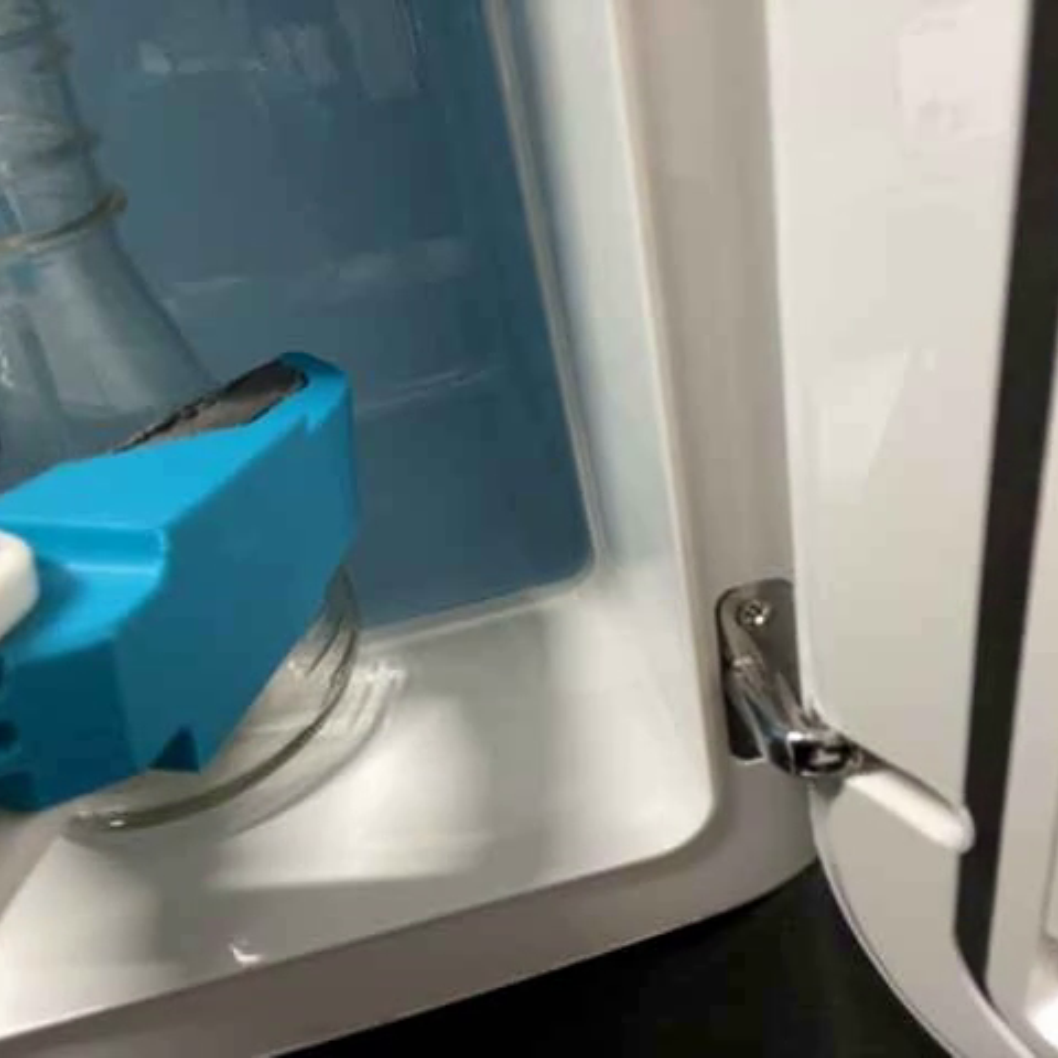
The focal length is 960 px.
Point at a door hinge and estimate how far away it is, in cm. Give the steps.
Pixel: (787, 732)
Edges: (736, 590), (816, 776)
Size in pixels = √((816 - 736)² + (776 - 590)²) = 202 px
True size ≈ 2.9 cm
Depth = focal length · true size / size in pixels = 960 · 2.9 / 202 = 13.8 cm
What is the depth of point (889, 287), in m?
0.098
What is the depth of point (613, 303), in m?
0.141
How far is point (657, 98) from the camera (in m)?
0.107
